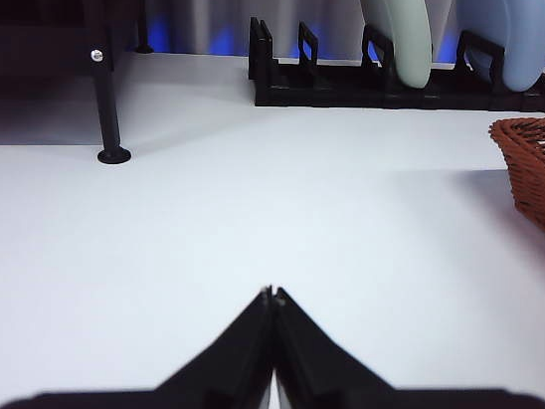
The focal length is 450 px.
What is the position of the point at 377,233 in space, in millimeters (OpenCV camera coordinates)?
(79, 22, 340)

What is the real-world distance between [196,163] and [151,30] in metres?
0.394

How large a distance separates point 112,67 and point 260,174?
5.82 inches

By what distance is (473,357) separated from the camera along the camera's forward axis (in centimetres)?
24.8

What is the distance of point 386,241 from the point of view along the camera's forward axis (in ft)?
1.090

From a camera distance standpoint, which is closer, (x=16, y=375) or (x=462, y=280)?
(x=16, y=375)

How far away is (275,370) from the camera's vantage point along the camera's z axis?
112 mm

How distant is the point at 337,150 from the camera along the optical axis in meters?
0.455

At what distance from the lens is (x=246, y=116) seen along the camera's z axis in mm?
510

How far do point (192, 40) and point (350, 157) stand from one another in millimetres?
392

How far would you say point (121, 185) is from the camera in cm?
36.8

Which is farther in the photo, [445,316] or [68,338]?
[445,316]

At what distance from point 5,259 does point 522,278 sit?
1.112 feet

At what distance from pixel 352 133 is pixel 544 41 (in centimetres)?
24.2

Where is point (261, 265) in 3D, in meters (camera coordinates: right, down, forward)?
(-0.008, 0.040, 0.299)

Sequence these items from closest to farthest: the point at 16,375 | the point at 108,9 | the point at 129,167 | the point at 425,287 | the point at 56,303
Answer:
the point at 16,375 < the point at 56,303 < the point at 425,287 < the point at 108,9 < the point at 129,167

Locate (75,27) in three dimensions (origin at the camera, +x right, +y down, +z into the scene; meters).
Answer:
(-0.144, -0.129, 0.333)

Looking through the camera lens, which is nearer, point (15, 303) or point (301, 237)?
point (15, 303)

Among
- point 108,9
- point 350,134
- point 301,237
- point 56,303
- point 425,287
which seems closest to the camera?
point 56,303

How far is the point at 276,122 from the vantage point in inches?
19.80

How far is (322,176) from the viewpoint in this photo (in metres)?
0.408

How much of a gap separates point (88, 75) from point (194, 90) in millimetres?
225

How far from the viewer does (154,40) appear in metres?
0.712
